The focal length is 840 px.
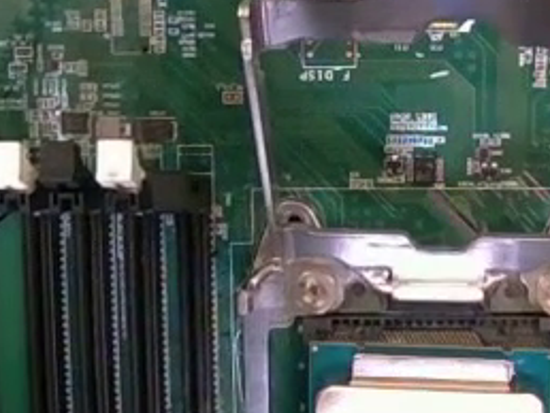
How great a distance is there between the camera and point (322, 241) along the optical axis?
161 millimetres

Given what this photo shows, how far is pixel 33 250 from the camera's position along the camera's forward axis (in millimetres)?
171

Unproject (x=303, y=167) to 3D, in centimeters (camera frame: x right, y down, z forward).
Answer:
(0.6, -0.8, 16.6)

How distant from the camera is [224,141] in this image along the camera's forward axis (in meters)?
0.17

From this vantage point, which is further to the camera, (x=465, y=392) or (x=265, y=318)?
(x=265, y=318)

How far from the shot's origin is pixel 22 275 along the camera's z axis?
0.17 meters

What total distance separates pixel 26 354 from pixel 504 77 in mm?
110

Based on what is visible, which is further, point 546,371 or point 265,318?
point 265,318

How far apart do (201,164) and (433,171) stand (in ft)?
0.15

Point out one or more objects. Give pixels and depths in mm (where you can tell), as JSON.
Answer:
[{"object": "dark square metal-framed socket", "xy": [429, 284], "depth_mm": 157}, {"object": "hinged silver load plate", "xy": [470, 20]}]

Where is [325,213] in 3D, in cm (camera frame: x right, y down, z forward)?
(1.0, 0.1, 16.6)

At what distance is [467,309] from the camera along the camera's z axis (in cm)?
15.8

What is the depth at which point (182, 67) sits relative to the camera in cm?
16.8

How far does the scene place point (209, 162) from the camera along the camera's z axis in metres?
0.17

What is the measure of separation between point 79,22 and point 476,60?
0.08 metres

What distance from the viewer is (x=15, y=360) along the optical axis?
176 mm
